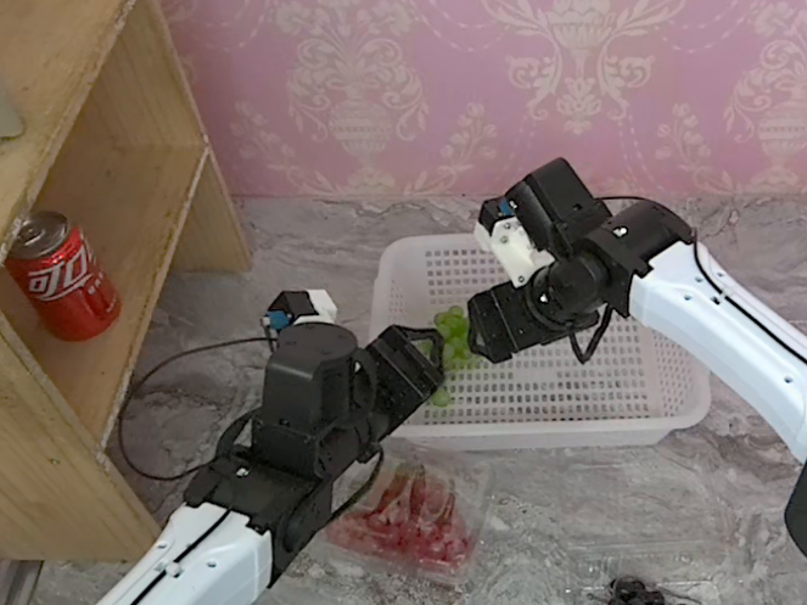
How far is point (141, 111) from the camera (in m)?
0.955
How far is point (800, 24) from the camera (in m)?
1.053
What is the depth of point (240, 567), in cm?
55.2
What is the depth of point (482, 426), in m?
1.010
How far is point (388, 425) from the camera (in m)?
0.742
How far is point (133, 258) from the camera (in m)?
0.888
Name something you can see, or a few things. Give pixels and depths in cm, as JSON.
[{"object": "red cola can", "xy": [72, 296], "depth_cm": 77.2}]
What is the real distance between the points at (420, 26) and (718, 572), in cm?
68.5
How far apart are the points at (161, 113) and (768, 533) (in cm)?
77.2
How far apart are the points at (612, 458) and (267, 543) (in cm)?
48.8
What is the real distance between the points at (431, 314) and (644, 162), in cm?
36.8
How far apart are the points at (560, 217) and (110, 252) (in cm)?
46.9
